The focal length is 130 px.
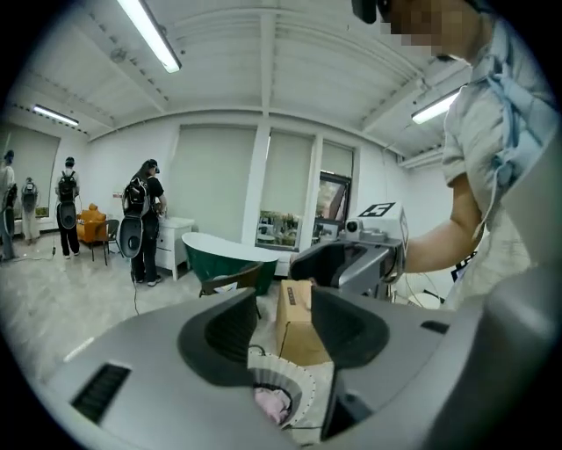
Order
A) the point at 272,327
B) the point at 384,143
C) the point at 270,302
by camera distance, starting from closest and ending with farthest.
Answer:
the point at 272,327
the point at 270,302
the point at 384,143

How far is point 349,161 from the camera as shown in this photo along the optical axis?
2277mm

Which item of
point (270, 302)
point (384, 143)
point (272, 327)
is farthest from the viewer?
point (384, 143)

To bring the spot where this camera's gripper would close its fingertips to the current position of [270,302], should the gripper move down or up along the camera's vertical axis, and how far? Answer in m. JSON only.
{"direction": "down", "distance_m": 0.936}

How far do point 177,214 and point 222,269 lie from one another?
4.966 feet

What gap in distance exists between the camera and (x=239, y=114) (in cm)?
184.1

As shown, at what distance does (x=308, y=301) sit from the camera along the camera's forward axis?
88.7 cm

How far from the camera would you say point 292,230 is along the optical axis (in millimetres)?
2322

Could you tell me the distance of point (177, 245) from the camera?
1579 millimetres

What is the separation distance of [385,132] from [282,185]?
221.1 cm

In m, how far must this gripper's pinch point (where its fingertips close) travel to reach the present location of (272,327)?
1.404

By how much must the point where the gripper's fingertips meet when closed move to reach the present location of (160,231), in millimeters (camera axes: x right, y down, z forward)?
(-1654, 37, 1314)

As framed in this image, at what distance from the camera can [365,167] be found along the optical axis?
82.91 inches

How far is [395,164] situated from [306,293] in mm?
3135

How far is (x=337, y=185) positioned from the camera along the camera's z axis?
2.377 meters

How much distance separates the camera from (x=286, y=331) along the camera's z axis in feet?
2.188

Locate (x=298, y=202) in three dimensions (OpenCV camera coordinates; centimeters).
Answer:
(28.8, -38.9, 226.7)

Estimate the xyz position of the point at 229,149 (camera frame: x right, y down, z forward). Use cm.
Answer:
(-90.0, -130.4, 203.0)

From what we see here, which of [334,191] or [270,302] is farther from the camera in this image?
[334,191]

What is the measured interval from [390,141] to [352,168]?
39.33 inches

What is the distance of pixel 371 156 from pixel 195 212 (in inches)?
134.99

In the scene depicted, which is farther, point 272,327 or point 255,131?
point 255,131

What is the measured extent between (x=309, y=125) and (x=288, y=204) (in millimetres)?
1463

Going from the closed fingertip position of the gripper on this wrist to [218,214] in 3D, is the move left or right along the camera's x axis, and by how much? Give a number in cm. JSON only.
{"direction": "left", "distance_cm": 108.6}

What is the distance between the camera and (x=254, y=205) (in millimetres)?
2052

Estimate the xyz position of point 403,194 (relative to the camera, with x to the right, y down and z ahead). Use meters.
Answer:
(2.650, -0.659, 2.238)
